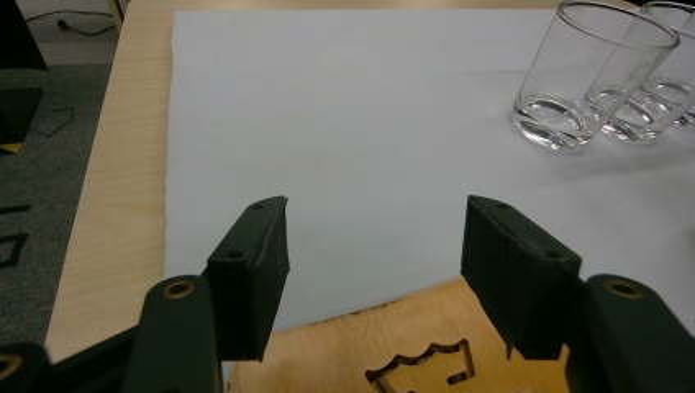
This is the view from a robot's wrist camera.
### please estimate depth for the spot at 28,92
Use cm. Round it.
approx. 124 cm

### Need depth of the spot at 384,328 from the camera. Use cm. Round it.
approx. 15 cm

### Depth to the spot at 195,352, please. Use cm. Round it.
approx. 5 cm

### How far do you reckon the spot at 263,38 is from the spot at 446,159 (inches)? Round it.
approx. 9 in

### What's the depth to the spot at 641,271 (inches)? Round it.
approx. 8 in

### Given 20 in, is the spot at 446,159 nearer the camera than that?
yes

